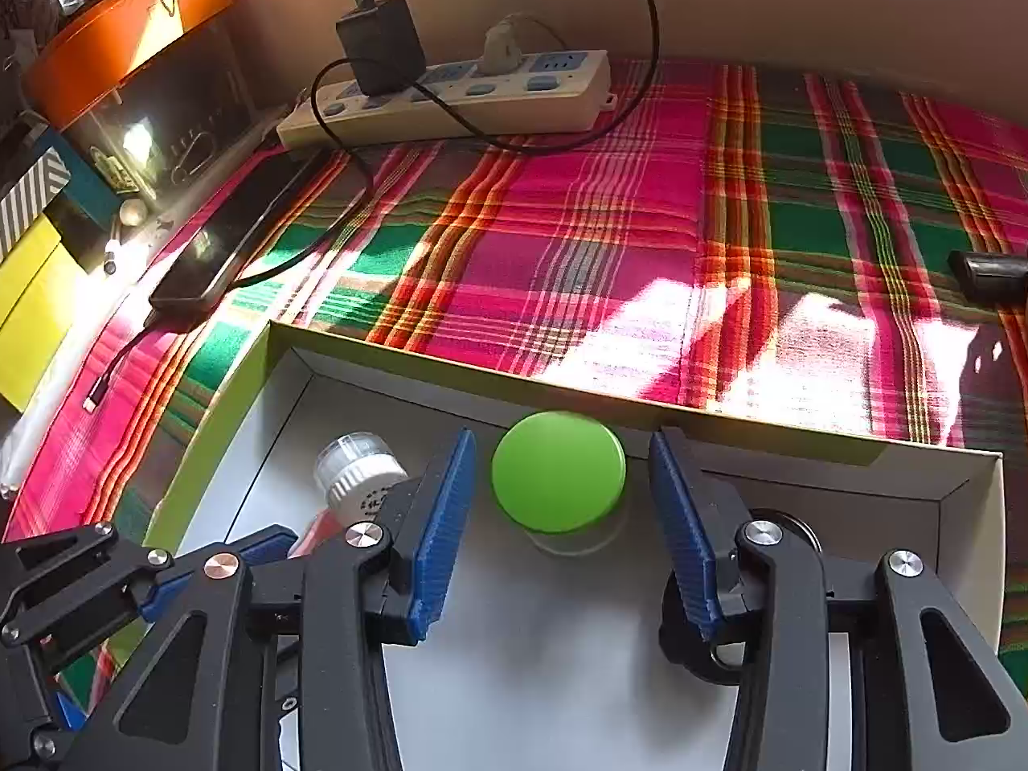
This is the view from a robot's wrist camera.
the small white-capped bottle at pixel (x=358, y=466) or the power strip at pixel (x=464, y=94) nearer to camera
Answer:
small white-capped bottle
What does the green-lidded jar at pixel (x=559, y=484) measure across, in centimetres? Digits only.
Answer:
3.3
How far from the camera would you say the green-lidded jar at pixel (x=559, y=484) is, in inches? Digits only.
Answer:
4.4
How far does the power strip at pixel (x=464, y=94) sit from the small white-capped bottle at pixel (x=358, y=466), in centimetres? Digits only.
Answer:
23.8
